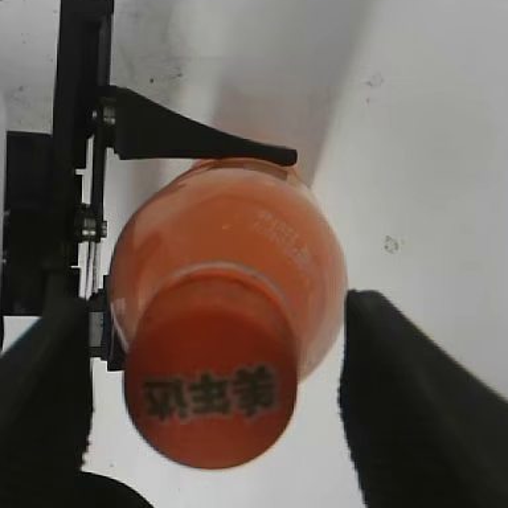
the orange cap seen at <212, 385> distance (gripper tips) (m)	0.023
